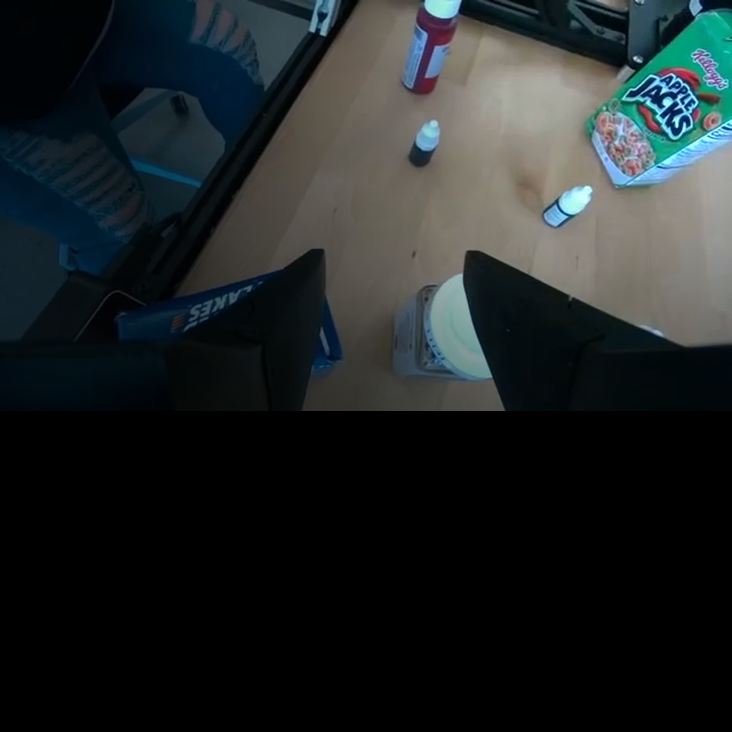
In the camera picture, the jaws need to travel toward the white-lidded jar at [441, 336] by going down.
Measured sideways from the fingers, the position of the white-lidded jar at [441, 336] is 2.2 cm right.
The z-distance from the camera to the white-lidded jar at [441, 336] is 15.6 cm.
